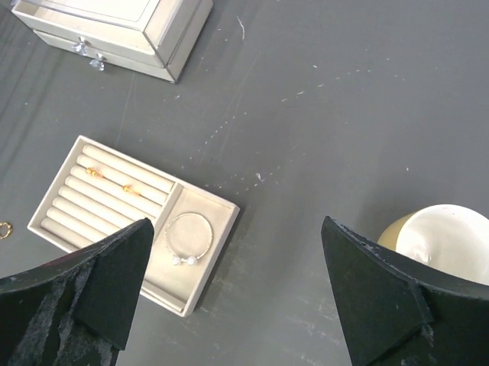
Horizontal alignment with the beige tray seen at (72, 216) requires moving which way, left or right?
Left, that's it.
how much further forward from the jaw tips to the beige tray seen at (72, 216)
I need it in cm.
I'd say 13.1 centimetres.
